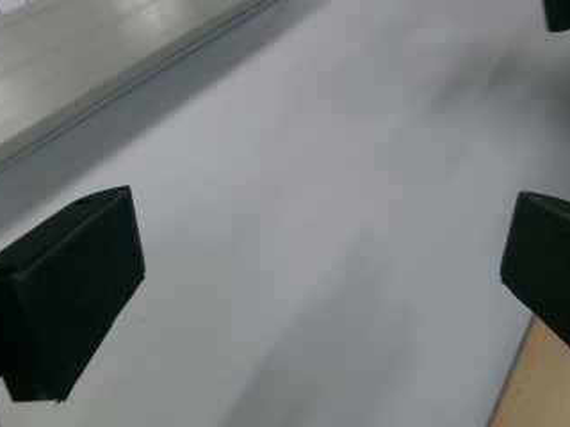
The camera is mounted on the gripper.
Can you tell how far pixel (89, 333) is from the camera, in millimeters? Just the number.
74

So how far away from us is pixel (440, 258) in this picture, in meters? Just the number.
0.180

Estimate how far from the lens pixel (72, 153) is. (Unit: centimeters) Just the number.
23.3

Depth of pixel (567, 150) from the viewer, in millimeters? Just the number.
223

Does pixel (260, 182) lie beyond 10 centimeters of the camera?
yes

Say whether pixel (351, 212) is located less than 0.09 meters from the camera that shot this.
no

